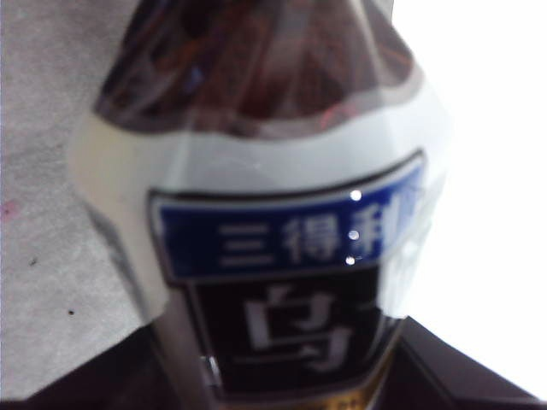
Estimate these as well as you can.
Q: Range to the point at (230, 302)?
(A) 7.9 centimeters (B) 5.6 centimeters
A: (A) 7.9 centimeters
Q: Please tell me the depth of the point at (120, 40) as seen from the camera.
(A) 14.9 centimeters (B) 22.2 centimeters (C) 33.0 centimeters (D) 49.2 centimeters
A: (B) 22.2 centimeters
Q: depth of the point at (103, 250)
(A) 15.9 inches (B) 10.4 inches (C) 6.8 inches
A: (B) 10.4 inches
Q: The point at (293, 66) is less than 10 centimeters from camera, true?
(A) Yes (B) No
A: (B) No
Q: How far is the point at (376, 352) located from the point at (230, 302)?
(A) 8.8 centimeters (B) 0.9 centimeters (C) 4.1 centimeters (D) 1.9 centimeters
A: (C) 4.1 centimeters
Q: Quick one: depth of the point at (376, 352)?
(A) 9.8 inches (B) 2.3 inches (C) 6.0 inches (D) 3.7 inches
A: (D) 3.7 inches
